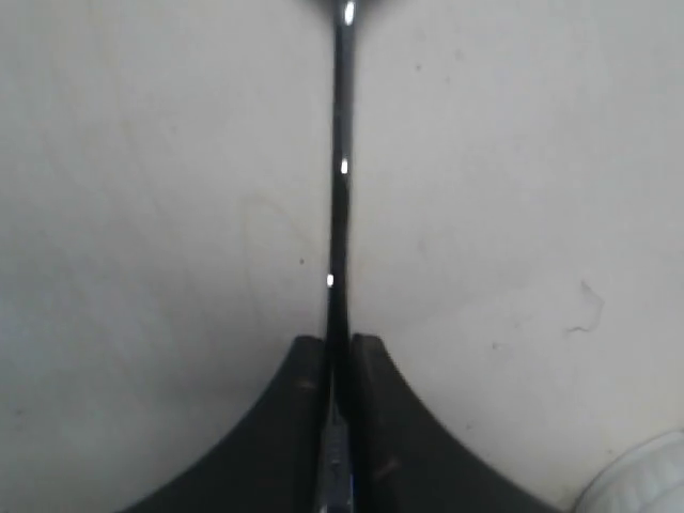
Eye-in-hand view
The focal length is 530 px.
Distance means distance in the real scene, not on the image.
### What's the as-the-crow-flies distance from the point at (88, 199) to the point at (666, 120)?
12 cm

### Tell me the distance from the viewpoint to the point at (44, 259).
10 cm

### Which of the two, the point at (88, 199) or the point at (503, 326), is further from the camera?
the point at (503, 326)

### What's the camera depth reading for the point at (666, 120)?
11 cm

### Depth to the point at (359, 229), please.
11 cm

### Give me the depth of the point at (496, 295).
12 cm

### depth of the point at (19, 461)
12 cm

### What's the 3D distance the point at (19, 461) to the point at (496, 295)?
11 cm

